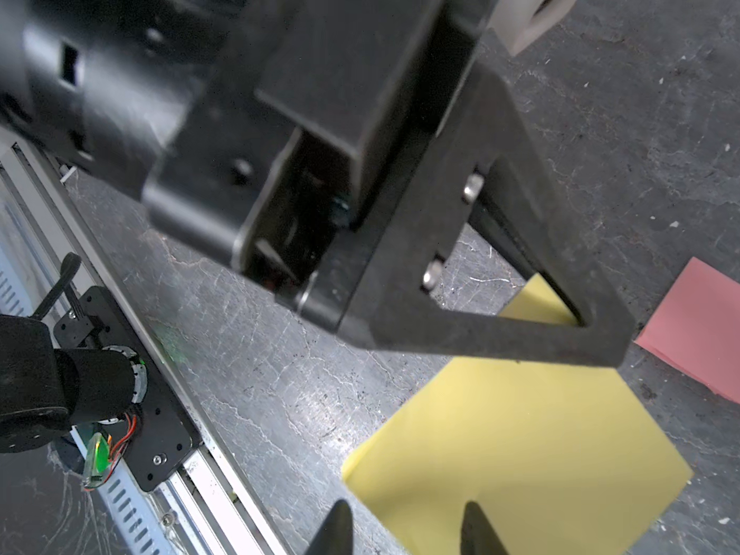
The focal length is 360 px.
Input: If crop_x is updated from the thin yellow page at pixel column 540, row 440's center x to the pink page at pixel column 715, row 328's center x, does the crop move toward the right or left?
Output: Right
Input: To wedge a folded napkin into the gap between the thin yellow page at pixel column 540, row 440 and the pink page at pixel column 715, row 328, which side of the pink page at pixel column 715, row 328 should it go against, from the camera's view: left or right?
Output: Left
